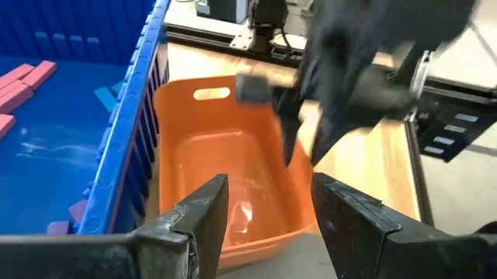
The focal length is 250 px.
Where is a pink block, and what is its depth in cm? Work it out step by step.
Location: (40, 74)
Edges: (28, 84), (53, 62)
Size in pixels = √((53 − 28)² + (84 − 62)²) = 33 px
True size ≈ 6.7 cm
Distance = focal length × true size / size in pixels = 250 × 6.7 / 33 = 50.8 cm
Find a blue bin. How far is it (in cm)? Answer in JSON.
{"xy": [76, 147], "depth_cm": 42.1}
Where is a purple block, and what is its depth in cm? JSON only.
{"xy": [59, 228], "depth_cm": 32.3}
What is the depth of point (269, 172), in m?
0.42
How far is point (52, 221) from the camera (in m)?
0.34
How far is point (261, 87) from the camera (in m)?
0.24
